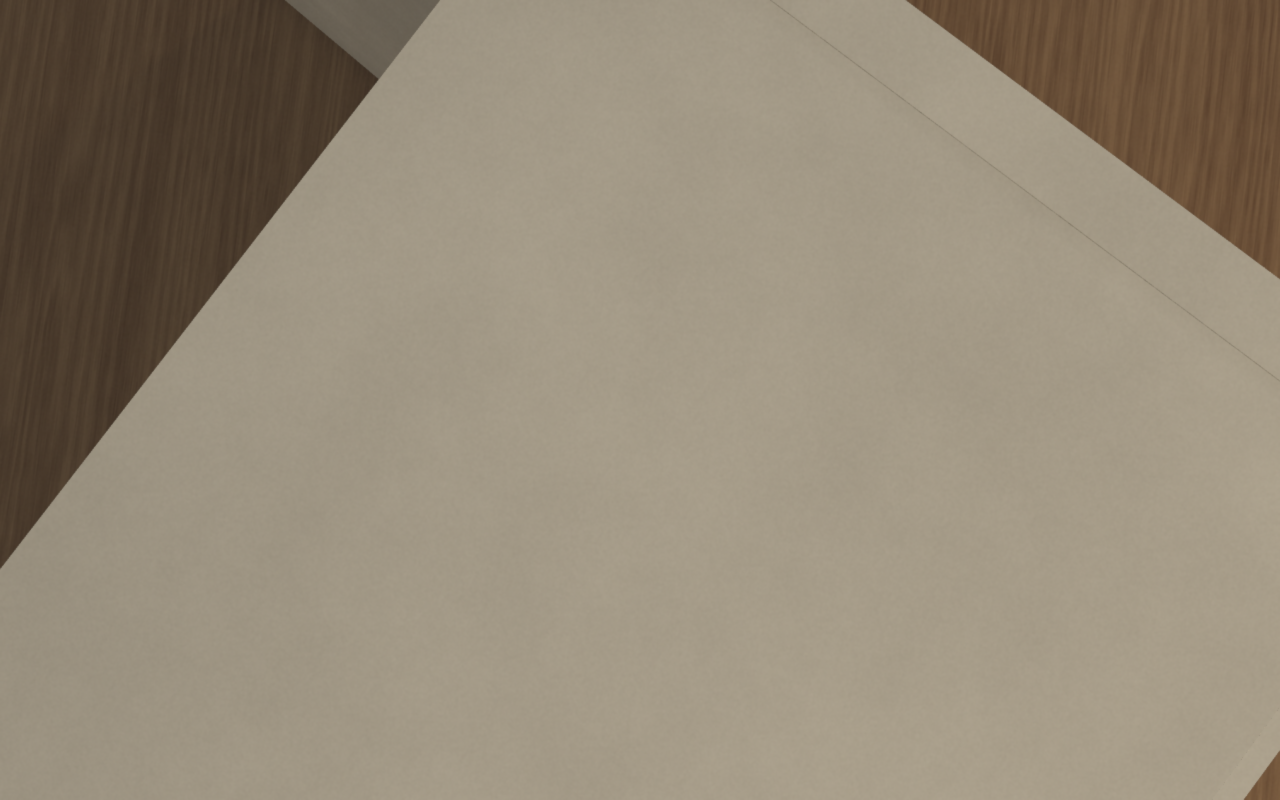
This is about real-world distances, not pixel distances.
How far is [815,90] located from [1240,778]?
0.129 meters

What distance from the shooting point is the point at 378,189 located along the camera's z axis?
0.204 meters

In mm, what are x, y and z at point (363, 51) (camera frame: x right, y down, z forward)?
(-166, -209, 757)

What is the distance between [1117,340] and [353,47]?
2.171 feet

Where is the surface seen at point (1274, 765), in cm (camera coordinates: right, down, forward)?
(41.2, 23.8, 82.1)

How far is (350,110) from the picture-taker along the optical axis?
83.5 centimetres

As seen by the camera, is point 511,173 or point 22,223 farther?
point 22,223

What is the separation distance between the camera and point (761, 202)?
8.04 inches

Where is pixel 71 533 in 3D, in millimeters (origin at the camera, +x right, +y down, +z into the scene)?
(-91, 21, 202)

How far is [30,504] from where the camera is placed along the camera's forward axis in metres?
0.826

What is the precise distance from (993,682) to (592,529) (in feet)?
0.225

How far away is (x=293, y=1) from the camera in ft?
2.633

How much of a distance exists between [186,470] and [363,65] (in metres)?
0.677

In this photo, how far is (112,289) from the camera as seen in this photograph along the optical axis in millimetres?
831

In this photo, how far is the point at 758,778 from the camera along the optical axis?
201mm

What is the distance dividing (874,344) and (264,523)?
10.2 centimetres

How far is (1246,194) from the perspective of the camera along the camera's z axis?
0.834 m

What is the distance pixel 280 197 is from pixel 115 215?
10.9cm

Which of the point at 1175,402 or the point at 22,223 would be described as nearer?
the point at 1175,402

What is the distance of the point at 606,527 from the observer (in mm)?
202
